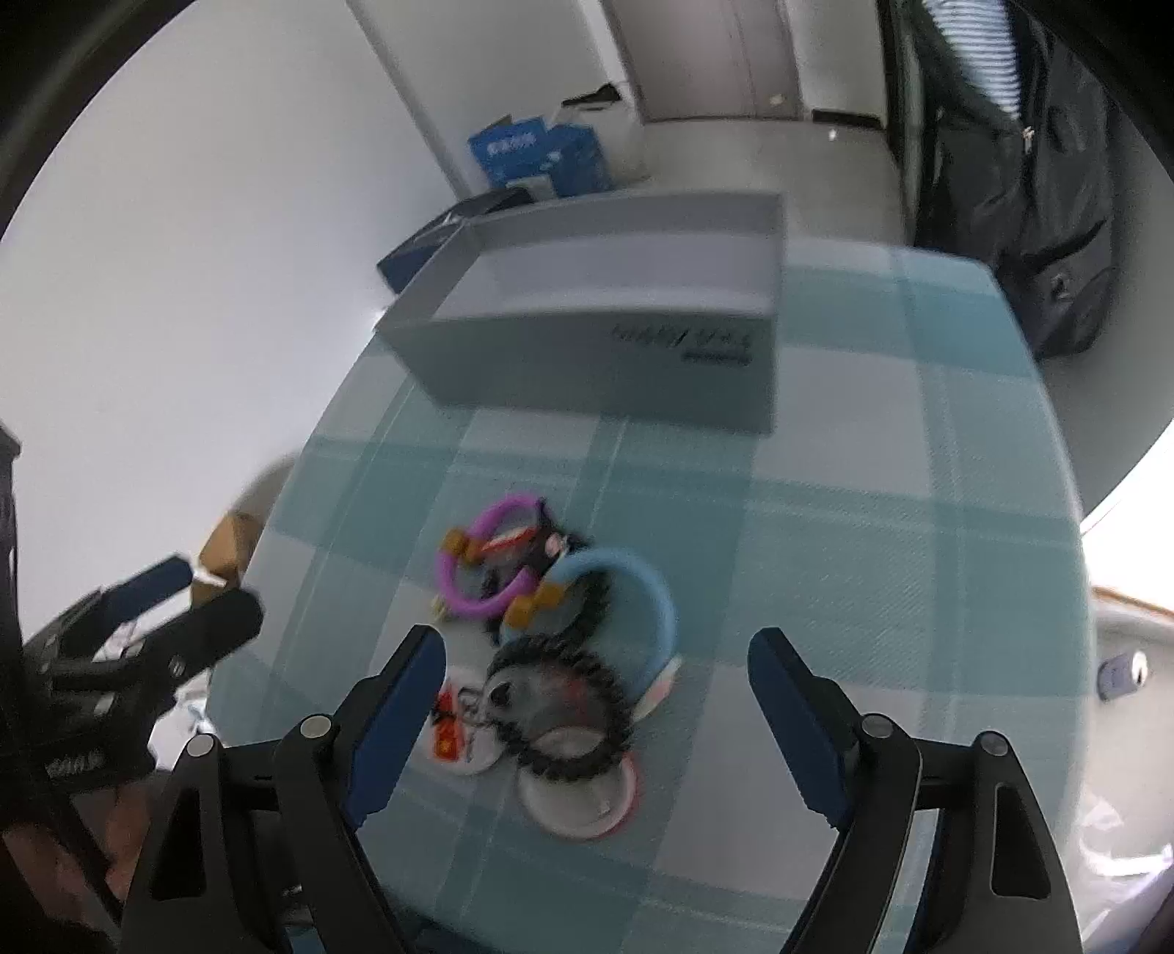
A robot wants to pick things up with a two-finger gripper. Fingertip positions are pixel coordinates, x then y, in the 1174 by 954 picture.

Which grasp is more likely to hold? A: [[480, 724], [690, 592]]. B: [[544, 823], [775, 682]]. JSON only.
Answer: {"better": "A", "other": "slips"}

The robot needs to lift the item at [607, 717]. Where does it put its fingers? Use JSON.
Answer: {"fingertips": [[473, 666], [678, 550]]}

